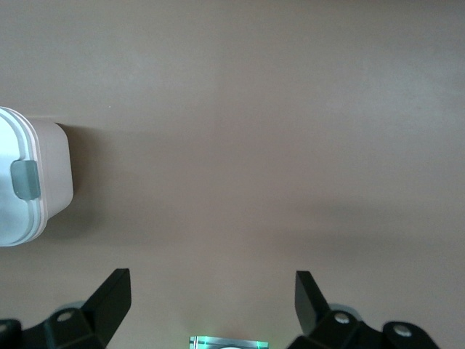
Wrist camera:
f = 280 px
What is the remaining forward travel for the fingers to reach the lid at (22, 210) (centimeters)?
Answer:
Roughly 29.4 centimeters.
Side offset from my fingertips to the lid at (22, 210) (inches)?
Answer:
13.1 inches to the left.
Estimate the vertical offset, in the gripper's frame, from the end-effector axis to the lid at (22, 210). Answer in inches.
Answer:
1.2 inches down.
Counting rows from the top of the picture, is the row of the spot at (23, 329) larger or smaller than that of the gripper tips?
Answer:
Larger.
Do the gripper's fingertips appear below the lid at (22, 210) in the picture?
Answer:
Yes.
